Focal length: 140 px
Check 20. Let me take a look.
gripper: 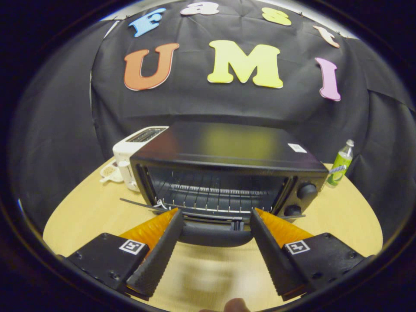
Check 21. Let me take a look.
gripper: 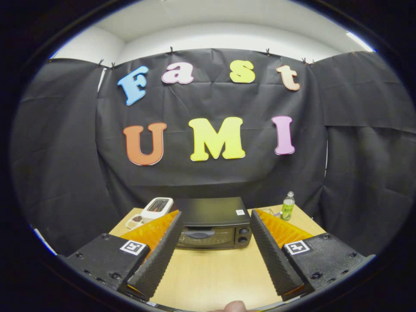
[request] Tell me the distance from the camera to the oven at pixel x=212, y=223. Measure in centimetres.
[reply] 43.1
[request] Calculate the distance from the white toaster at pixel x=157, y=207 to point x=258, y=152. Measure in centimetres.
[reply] 70.0
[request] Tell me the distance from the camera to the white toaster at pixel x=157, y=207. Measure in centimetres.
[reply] 59.6
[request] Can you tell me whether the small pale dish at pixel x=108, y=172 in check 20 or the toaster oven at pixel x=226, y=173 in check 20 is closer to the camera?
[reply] toaster oven
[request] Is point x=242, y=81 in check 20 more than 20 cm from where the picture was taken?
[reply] Yes.
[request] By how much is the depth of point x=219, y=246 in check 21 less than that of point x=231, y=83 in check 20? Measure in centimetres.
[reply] 7.6
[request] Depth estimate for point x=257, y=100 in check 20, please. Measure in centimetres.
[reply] 53.3
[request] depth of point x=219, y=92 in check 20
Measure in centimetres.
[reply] 54.0
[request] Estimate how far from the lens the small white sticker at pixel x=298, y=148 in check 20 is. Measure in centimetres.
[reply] 22.7
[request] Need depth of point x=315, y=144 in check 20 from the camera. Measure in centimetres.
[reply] 56.5
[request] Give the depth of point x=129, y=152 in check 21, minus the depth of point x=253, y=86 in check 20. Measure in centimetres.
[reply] 34.6
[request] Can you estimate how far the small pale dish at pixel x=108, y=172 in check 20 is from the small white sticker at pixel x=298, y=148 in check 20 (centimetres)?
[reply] 58.1
